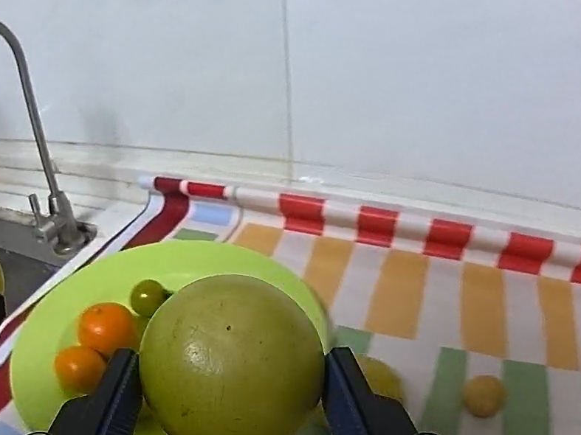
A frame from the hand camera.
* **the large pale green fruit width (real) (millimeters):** 46
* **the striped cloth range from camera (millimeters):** 332
